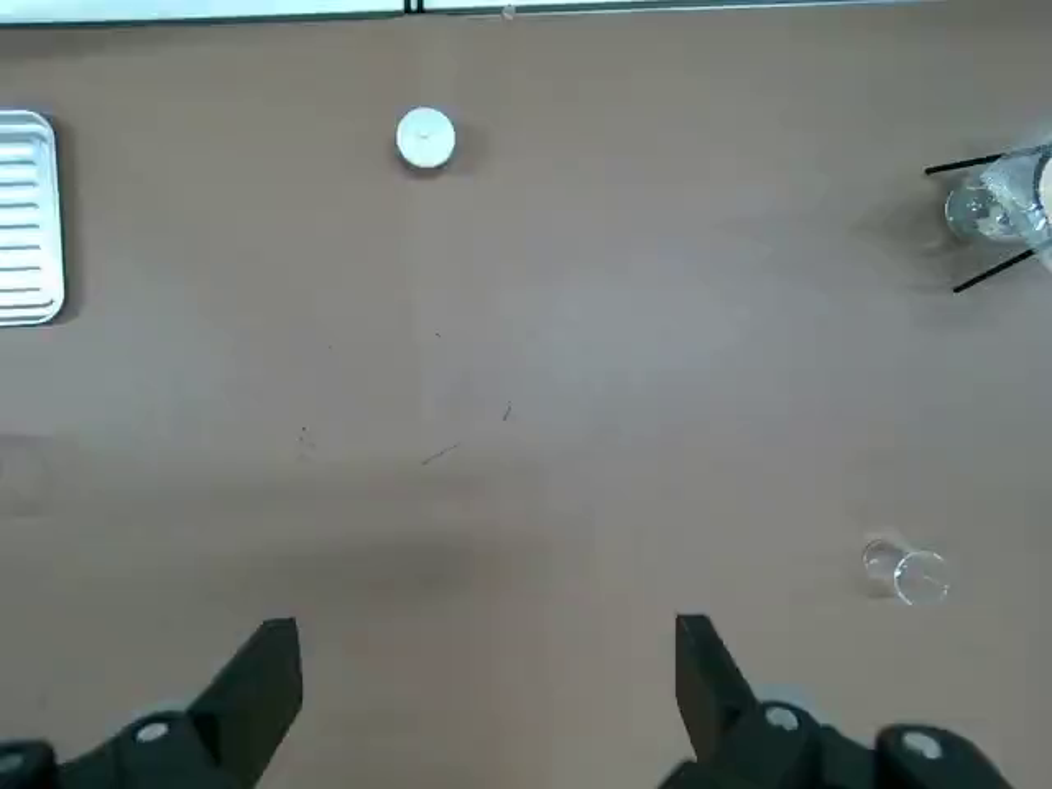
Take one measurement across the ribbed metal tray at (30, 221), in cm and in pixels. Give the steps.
Real span: about 19.7 cm
Edges: (32, 112), (32, 322)
Apparent span = 322 - 112 = 210 px
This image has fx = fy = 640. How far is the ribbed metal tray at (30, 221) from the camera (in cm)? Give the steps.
Depth = focal length * real span / apparent span = 640 * 19.7 / 210 = 60.0 cm
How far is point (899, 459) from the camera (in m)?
0.609
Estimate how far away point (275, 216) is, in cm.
60.5
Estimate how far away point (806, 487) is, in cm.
60.9
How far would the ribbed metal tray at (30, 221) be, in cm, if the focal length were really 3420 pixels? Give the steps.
Depth = focal length * real span / apparent span = 3420 * 19.7 / 210 = 320.8 cm
